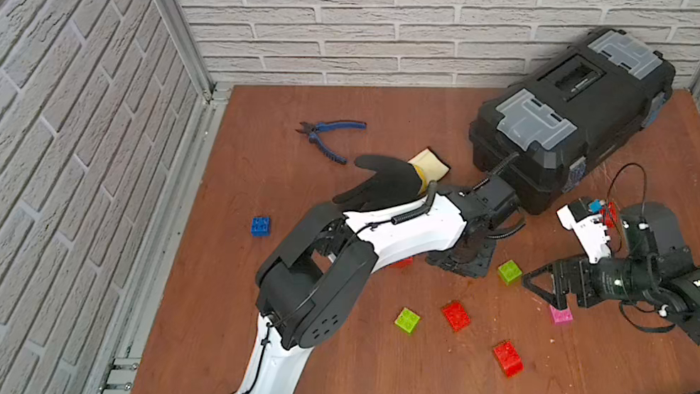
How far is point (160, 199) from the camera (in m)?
1.080
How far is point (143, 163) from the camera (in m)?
1.007
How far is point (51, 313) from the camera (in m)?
0.761
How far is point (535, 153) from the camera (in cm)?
89.7
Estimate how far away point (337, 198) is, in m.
1.028
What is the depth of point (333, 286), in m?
0.511
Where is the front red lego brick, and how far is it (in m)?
(510, 361), 0.832 m
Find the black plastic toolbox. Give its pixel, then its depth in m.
(530, 142), 0.905 m
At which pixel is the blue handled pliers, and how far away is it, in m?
(313, 131), 1.125 m
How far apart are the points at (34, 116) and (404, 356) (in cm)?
65.4
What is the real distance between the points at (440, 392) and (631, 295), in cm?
34.3
